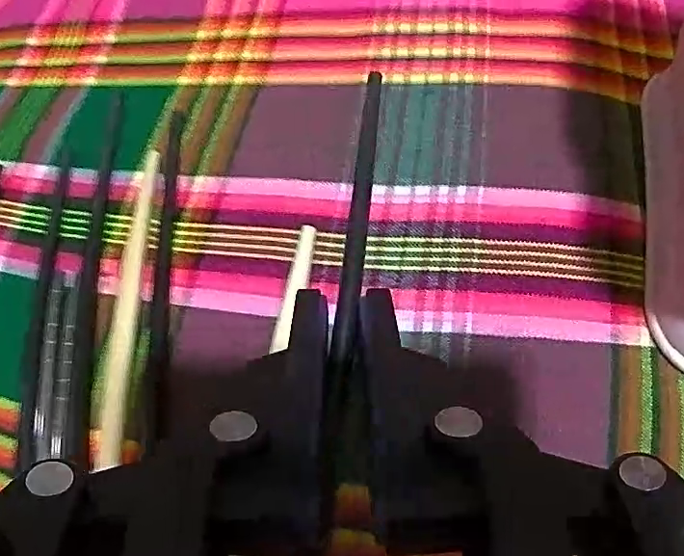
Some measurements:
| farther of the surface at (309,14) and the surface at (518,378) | the surface at (309,14) |
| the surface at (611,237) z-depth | 14.0 cm |
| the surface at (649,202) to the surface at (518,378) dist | 6.0 cm |
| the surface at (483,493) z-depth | 7.2 cm |
